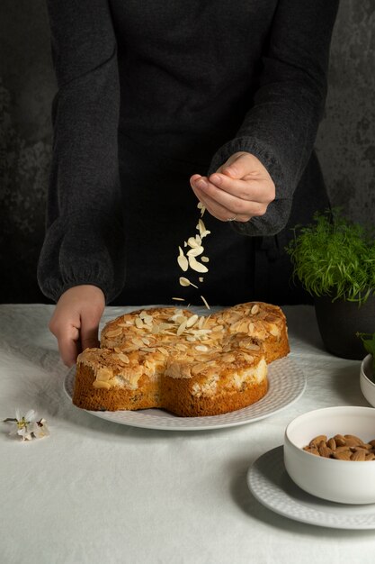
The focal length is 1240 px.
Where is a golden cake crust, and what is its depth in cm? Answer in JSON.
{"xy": [183, 359], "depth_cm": 145.4}
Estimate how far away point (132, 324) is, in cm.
157.5
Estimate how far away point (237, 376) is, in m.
1.426
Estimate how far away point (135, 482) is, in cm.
131.7
